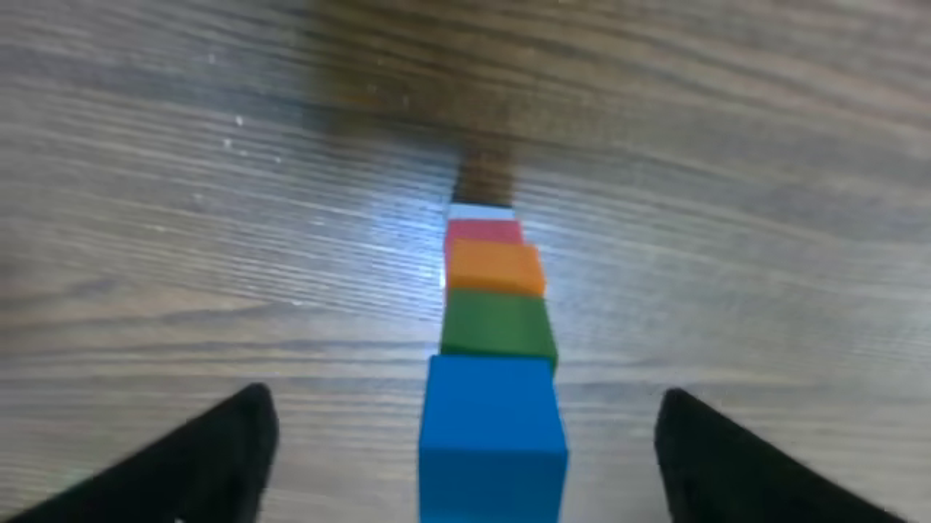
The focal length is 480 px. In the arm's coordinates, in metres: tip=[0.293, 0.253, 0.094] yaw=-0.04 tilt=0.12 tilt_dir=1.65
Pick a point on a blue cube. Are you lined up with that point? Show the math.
Blue cube: at (492, 427)
Where the gripper would land: (464, 412)
Error right in the image ~ 0.005 m
Error up in the image ~ 0.006 m (measured parallel to the ground, though from here the point appears below the landing spot)
Image right, in the arm's axes = (cos(yaw), sin(yaw)) = (cos(-0.04), sin(-0.04)) = (0.999, -0.040)
Image up, in the arm's axes = (-sin(yaw), cos(yaw)) = (0.040, 0.999)
Move = error right * image right + error up * image up = 0.005 * (0.999, -0.040) + 0.006 * (0.040, 0.999) = (0.005, 0.006) m
Target = tip + move = (0.293, 0.253) + (0.005, 0.006) = (0.298, 0.259) m
Distance to move = sqrt(0.005**2 + 0.006**2) = 0.008 m
Lined up (within 0.02 m)? 0.008 < 0.02, so yes
